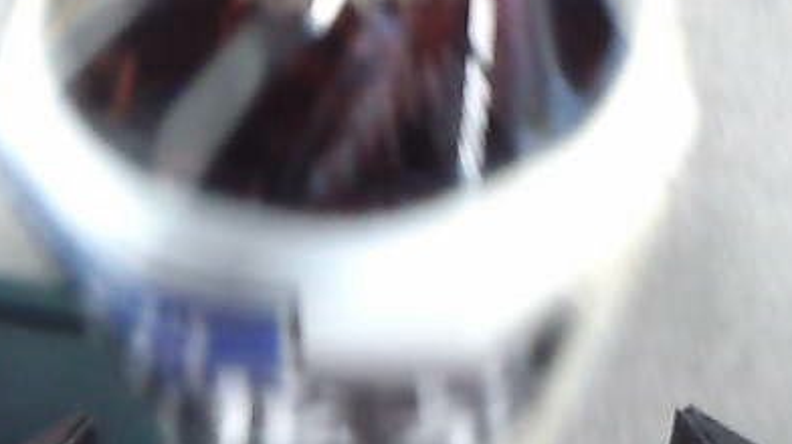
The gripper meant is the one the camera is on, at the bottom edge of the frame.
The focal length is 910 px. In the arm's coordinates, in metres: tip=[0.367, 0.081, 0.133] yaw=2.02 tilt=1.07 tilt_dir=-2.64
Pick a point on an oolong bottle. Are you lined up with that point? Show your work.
Oolong bottle: at (342, 105)
Going straight down, the gripper lands at: (391, 442)
Offset right in the image ~ 0.002 m
Offset up in the image ~ -0.012 m (measured parallel to the ground, though from here the point appears above the landing spot)
Image right, in the arm's axes = (cos(yaw), sin(yaw)) = (cos(2.02), sin(2.02)) = (-0.434, 0.901)
Image up, in the arm's axes = (-sin(yaw), cos(yaw)) = (-0.901, -0.434)
Move = offset right * image right + offset up * image up = 0.002 * (-0.434, 0.901) + (-0.012) * (-0.901, -0.434) = (0.010, 0.007) m
New position = tip + move = (0.367, 0.081) + (0.010, 0.007) = (0.377, 0.088) m
Length of the move = sqrt(0.010**2 + 0.007**2) = 0.012 m
Lined up (within 0.02 m)? 0.012 < 0.02, so yes
